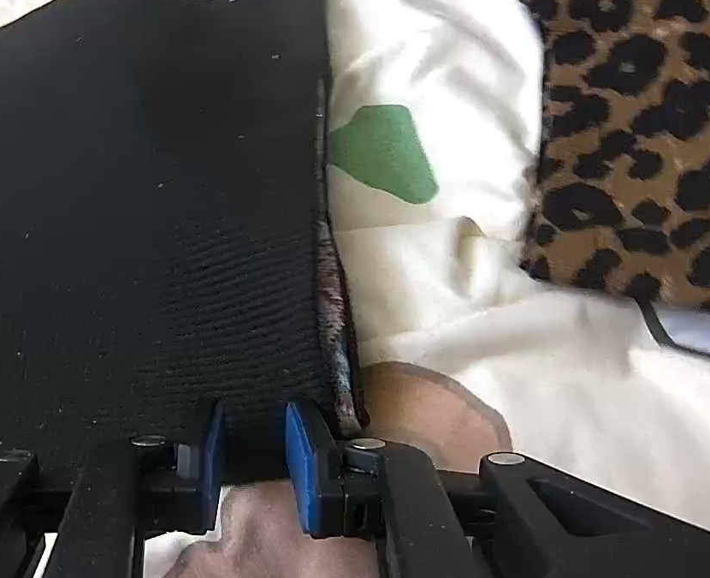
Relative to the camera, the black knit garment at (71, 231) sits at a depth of 208 mm.
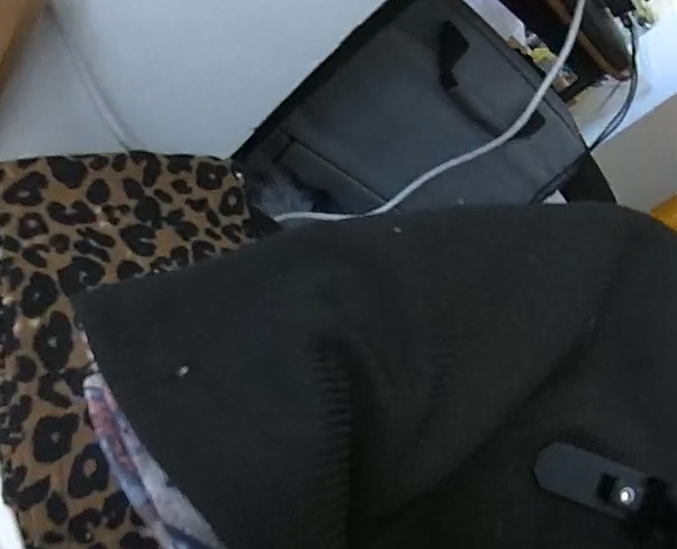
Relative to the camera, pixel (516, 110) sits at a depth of 661 mm.
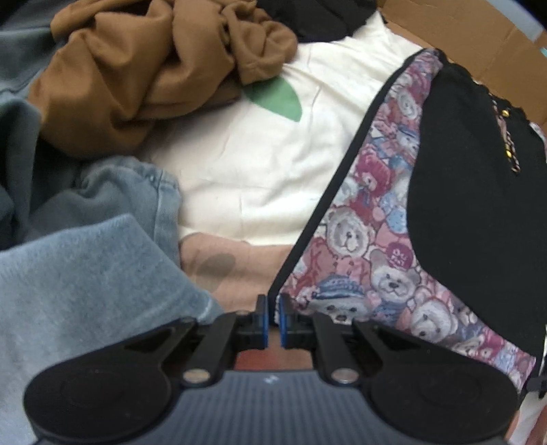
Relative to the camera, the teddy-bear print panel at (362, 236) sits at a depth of 183 mm.
